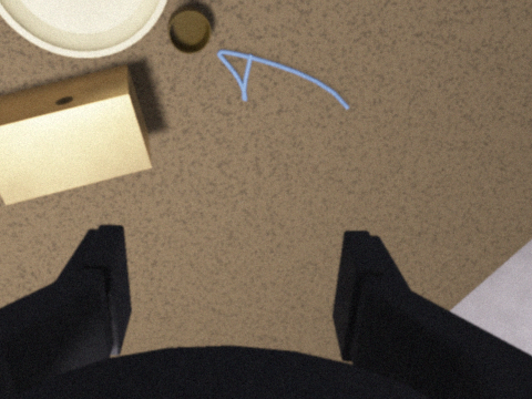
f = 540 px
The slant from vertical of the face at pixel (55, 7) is 90 degrees.
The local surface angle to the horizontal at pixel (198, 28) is 2 degrees.
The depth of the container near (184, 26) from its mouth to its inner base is 16 millimeters.
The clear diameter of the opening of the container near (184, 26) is 31 millimeters.
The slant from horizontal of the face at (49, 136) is 0 degrees.
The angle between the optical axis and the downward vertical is 36 degrees.
